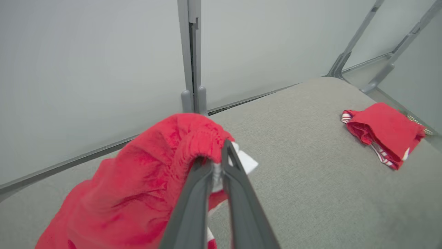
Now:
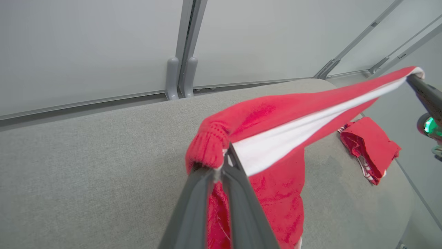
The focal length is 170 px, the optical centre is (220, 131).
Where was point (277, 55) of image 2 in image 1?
[280, 65]
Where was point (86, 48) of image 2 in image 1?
[118, 99]
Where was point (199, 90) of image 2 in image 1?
[214, 112]
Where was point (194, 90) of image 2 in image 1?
[209, 113]
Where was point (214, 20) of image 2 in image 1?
[211, 52]
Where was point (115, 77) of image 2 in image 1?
[142, 116]
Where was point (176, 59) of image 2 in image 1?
[187, 91]
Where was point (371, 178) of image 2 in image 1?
[389, 163]
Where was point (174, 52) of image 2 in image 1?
[185, 86]
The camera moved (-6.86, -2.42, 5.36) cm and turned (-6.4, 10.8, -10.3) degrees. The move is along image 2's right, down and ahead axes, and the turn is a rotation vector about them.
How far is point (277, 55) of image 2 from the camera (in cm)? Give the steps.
In image 1: (280, 65)
Lens distortion: small
Corrected for the turn = (280, 65) rotated by (6.4, -10.8, 10.3) degrees = (260, 56)
Shift in x = 260 - 277 = -17 px
Pixels from centre = 260 - 220 = 40 px
Depth = (focal length * move right - pixels from centre * move ahead) / shift = (170 * (-6.86) - 40 * 5.36) / (-17) = (-1166.2 - 214.4) / (-17) = -1380.6 / (-17) = 81.2 cm
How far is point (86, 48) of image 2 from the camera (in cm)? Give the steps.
In image 1: (118, 99)
Lens distortion: too large to triangulate
Estimated depth: about 43.9 cm
